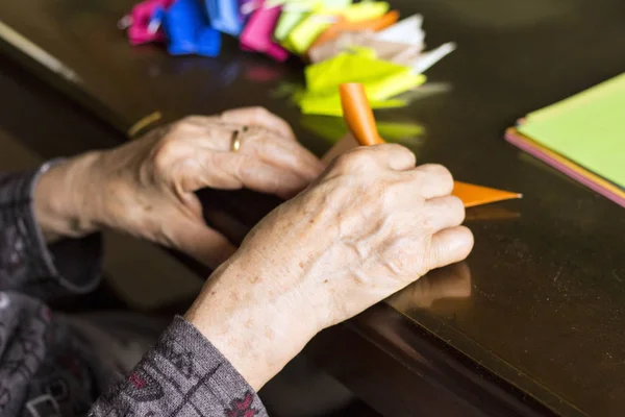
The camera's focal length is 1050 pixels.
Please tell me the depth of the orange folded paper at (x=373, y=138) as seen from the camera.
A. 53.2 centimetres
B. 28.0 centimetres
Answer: A
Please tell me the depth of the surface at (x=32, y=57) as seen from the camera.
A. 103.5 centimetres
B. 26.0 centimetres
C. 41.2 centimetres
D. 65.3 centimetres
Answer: D
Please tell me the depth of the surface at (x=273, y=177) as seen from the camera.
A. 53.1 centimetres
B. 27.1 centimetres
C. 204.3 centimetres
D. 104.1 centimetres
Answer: A
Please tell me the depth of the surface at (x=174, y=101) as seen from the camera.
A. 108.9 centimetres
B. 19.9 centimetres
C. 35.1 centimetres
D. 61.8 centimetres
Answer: D
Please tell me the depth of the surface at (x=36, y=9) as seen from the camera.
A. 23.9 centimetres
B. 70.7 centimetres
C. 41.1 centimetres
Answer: B
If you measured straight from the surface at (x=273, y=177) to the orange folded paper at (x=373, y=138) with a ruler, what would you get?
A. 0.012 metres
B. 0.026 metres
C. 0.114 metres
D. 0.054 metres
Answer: D
